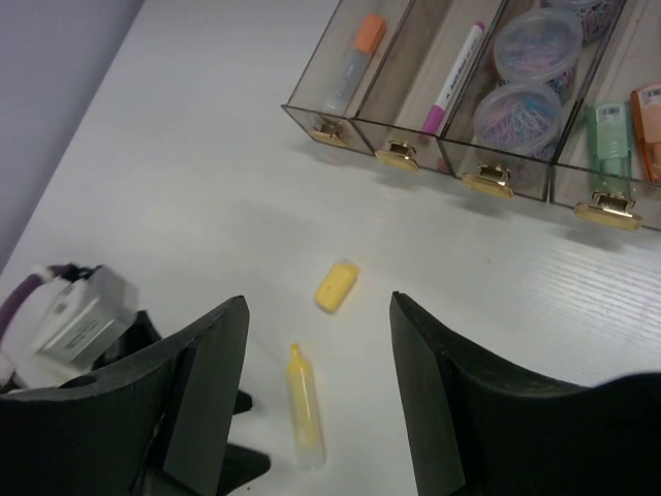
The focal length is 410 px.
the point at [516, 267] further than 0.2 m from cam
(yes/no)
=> yes
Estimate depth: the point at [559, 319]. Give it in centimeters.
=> 28.9 cm
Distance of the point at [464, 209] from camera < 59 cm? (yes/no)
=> yes
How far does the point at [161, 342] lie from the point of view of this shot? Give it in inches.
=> 3.9 in
